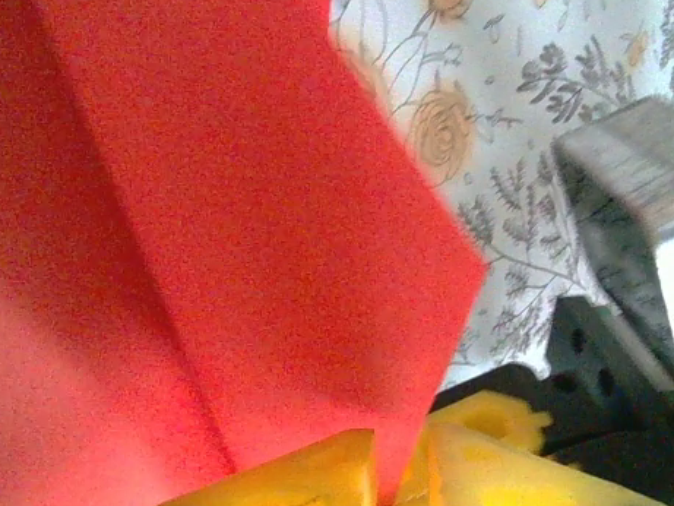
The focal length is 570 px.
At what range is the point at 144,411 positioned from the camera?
0.364ft

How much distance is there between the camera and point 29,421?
9.8cm

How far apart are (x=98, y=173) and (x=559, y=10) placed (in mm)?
160

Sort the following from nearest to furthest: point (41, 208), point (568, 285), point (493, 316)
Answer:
point (41, 208), point (493, 316), point (568, 285)

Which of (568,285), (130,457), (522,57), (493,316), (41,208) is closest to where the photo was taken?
(41,208)

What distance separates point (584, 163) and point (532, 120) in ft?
0.320

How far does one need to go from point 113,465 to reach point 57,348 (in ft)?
0.089

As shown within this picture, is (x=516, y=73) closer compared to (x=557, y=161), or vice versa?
(x=557, y=161)

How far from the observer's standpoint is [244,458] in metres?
0.118

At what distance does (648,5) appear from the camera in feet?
0.771

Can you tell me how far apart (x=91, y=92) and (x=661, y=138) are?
0.309 feet

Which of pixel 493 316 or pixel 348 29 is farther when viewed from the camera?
pixel 493 316

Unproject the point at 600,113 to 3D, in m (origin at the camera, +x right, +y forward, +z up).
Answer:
(0.109, 0.225, 0.058)

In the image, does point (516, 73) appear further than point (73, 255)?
Yes

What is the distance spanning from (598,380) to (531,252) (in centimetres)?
8.4

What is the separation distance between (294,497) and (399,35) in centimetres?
10.7

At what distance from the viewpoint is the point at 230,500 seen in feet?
0.233

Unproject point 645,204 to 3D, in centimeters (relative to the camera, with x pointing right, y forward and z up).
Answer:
(4.7, 8.3, 0.7)

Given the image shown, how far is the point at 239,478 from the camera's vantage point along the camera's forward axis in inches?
2.97

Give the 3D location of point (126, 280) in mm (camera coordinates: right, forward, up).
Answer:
(-36, 102, -5)

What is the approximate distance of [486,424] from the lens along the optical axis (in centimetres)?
13.1

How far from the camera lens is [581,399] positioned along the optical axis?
0.131 meters

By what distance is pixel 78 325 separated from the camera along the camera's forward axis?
9.9 cm
